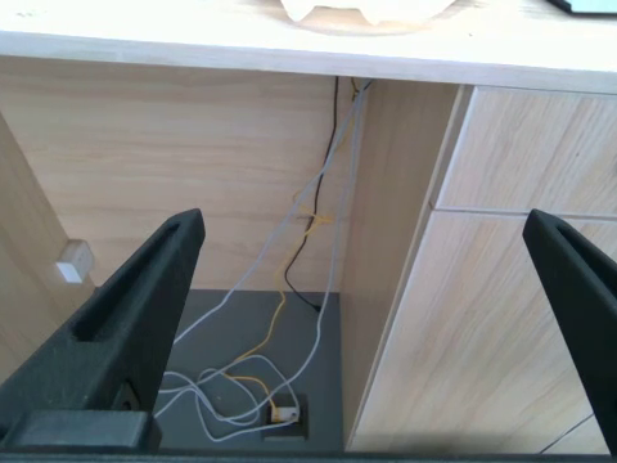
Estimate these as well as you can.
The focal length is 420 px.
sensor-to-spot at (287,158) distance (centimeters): 98.5
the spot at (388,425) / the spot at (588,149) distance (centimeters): 64.7
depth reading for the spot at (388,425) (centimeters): 82.2
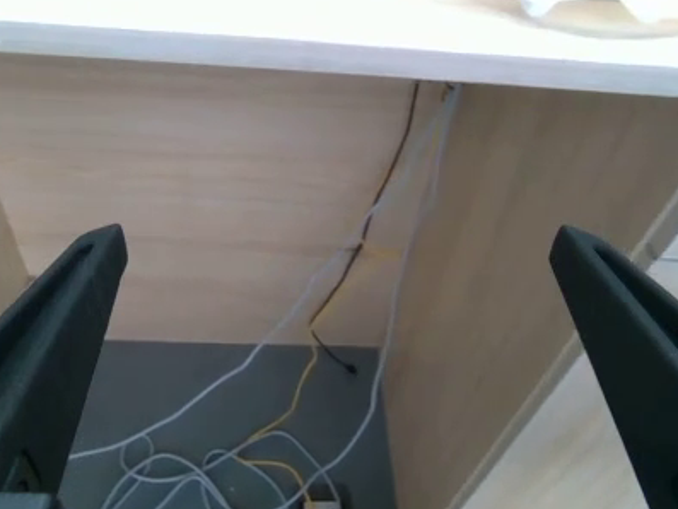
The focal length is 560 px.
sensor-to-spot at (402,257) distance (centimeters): 112.8
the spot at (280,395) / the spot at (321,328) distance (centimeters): 16.9
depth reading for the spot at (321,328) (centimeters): 127.3
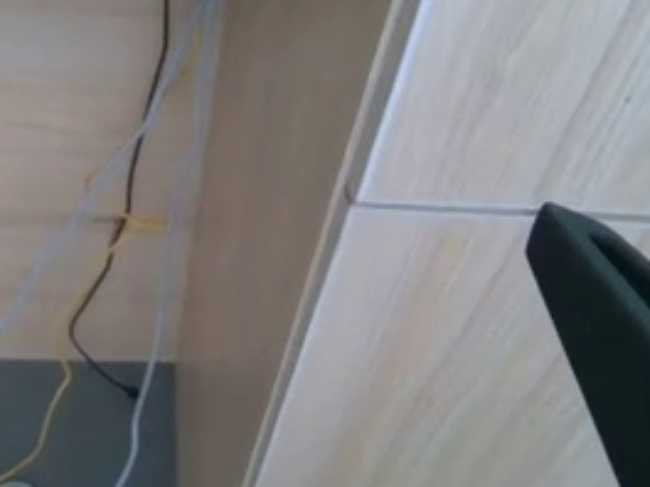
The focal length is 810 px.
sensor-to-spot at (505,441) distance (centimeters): 63.0
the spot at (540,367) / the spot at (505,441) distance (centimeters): 9.1
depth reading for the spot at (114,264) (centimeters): 113.2
